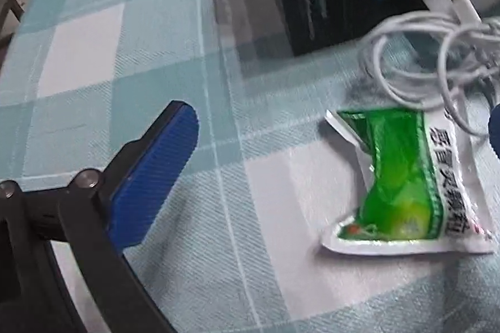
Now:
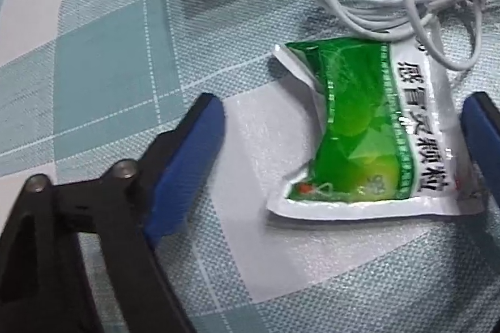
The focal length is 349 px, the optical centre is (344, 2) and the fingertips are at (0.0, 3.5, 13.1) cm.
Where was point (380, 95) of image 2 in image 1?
[415, 154]
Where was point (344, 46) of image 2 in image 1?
[388, 115]
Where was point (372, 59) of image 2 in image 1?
[410, 125]
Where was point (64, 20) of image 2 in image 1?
[121, 63]
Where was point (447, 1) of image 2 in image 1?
[472, 78]
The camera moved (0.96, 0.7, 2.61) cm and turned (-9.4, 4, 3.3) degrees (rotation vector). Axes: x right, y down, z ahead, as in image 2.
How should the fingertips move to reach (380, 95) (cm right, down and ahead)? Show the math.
Same point in image 1: (415, 154)
Lens distortion: too large to triangulate
Estimated depth: about 11.1 cm
Right of the camera = (x - centre x) * depth / focal length = (380 - 344) * 11.1 / 349 = 1.1 cm
Down from the camera = (y - centre y) * depth / focal length = (95 - 2) * 11.1 / 349 = 3.0 cm
Offset = (right, down, depth) - fingertips = (1.1, 3.0, 11.1) - (0.0, 3.5, 13.1) = (1.1, -0.5, -2.0) cm
Would closing now pinch that exact spot? yes
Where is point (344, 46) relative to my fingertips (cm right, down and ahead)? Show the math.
Same point in image 1: (388, 115)
Lens distortion: too large to triangulate
Estimated depth: about 12.0 cm
Right of the camera = (x - centre x) * depth / focal length = (344 - 344) * 12.0 / 349 = 0.0 cm
Down from the camera = (y - centre y) * depth / focal length = (46 - 2) * 12.0 / 349 = 1.5 cm
Offset = (right, down, depth) - fingertips = (0.0, 1.5, 12.0) - (0.0, 3.5, 13.1) = (0.0, -2.0, -1.1) cm
Would closing now pinch that exact spot? no
